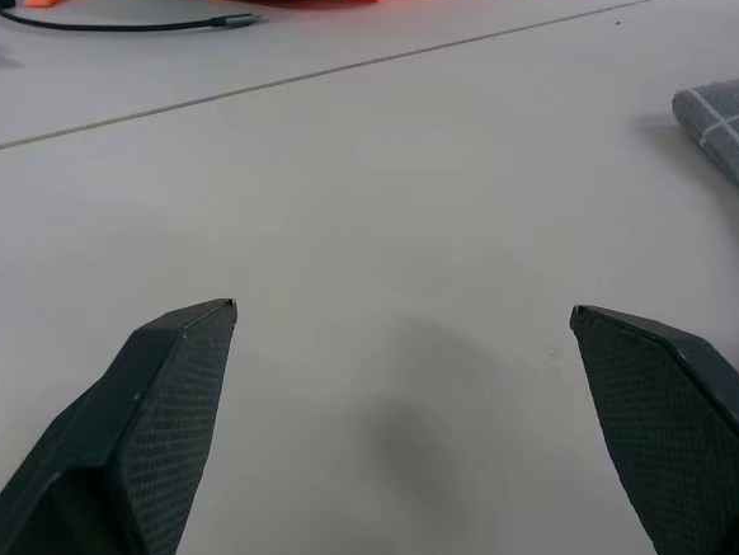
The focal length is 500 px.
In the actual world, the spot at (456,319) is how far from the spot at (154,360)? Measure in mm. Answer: 90 mm
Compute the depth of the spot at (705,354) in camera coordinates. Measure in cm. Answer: 7.0 cm
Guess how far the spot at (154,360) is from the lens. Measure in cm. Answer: 6.7 cm
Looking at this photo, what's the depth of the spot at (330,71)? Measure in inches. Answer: 10.9 in
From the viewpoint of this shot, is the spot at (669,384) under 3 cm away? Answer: No
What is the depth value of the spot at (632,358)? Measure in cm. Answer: 7.9 cm
